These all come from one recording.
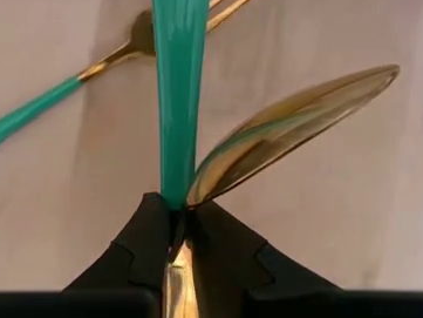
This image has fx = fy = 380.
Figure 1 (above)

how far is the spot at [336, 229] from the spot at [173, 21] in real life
127 mm
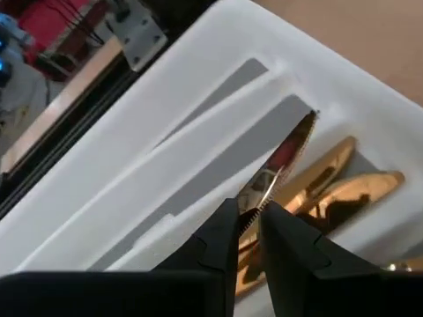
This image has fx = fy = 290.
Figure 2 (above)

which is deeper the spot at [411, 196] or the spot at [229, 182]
the spot at [229, 182]
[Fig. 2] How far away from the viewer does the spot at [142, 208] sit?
228 mm
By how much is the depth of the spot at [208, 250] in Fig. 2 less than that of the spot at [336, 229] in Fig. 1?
110 mm
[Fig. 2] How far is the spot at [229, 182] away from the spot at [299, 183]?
52 mm
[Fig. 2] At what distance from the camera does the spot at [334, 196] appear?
139 mm
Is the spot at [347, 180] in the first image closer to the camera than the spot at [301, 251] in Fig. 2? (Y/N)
N
